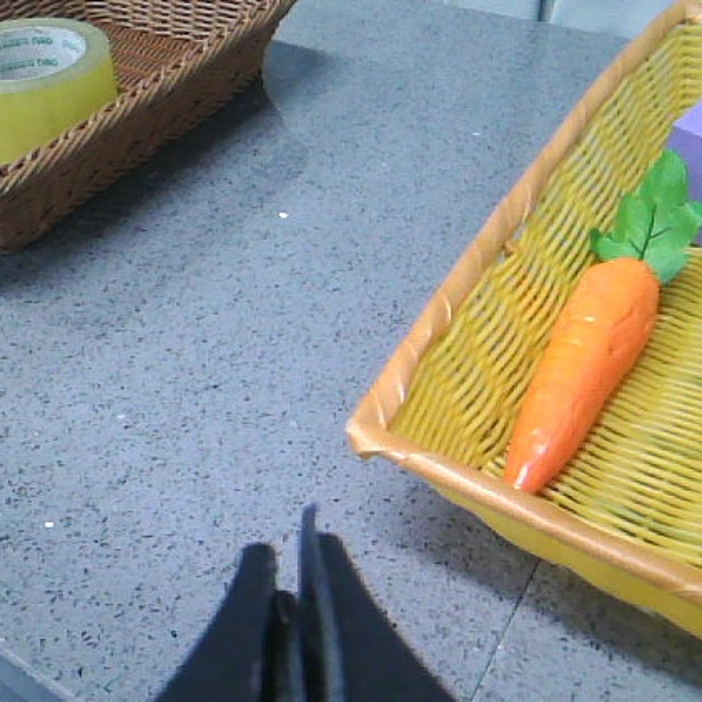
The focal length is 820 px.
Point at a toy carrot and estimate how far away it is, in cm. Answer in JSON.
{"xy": [601, 333], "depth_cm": 34.7}
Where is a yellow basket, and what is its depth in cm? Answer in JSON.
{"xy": [681, 511], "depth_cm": 32.1}
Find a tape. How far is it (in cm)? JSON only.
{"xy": [15, 82], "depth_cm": 48.5}
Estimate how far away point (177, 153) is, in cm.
54.7
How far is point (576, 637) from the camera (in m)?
0.294
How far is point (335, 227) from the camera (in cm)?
48.2
